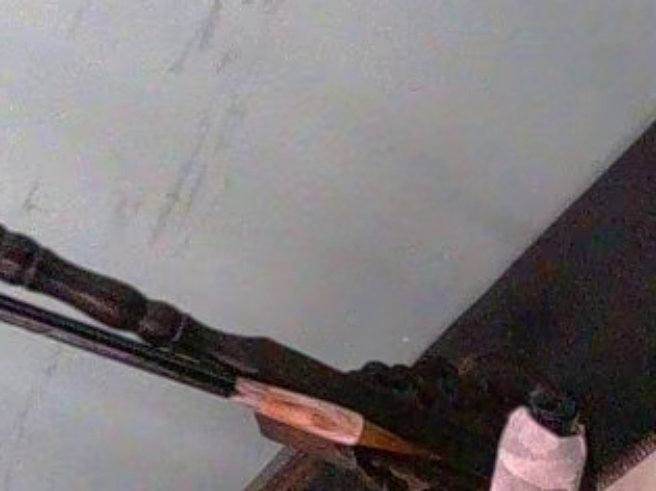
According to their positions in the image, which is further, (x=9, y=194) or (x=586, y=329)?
(x=9, y=194)

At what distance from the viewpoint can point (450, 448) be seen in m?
0.249

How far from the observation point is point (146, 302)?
229mm

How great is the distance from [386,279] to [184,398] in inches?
6.35

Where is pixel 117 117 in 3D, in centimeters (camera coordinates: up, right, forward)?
(5.6, -9.4, 38.2)

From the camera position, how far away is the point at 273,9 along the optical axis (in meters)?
0.344

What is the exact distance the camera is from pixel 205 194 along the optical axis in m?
0.406

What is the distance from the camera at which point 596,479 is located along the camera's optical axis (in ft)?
0.916

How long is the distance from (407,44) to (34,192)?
195mm

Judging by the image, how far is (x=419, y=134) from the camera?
14.75 inches

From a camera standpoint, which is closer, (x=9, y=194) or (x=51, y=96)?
(x=51, y=96)

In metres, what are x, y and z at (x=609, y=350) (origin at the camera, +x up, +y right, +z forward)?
(-0.041, 0.109, 0.310)

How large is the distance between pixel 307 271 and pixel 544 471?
30.6 centimetres

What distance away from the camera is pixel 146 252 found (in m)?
0.433

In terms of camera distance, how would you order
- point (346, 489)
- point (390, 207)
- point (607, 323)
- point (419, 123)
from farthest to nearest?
point (390, 207), point (419, 123), point (607, 323), point (346, 489)

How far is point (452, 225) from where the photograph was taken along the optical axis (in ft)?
1.332

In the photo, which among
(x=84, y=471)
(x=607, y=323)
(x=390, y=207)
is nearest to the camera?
(x=607, y=323)

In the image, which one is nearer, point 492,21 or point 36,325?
point 36,325

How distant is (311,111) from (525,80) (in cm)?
9.4

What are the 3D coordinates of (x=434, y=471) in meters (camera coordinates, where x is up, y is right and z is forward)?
(-0.068, 0.032, 0.241)

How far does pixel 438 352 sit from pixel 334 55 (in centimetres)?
17.6

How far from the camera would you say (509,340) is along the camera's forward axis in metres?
0.383
